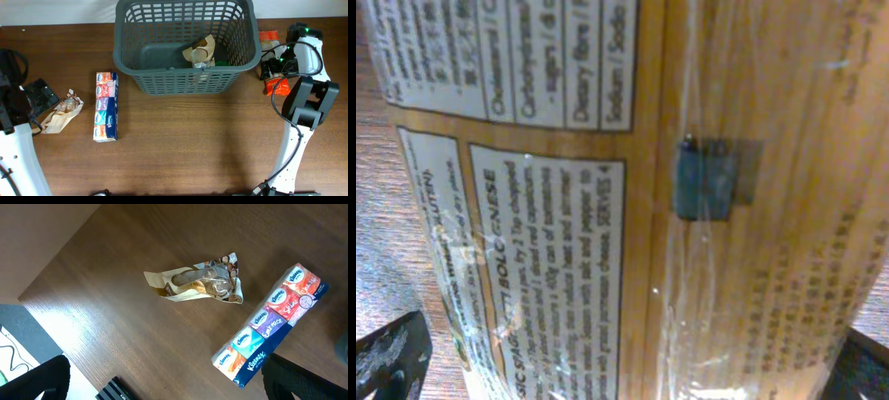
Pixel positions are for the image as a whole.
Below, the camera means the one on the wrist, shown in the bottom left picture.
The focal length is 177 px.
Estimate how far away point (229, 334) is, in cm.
40.9
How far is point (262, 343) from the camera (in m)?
0.34
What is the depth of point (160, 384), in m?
0.42
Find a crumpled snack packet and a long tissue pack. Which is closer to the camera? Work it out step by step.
Crumpled snack packet: pixel (201, 285), depth ≈ 37.9 cm
Long tissue pack: pixel (272, 323), depth ≈ 34.2 cm
Depths: 34.2 < 37.9
Closer: long tissue pack
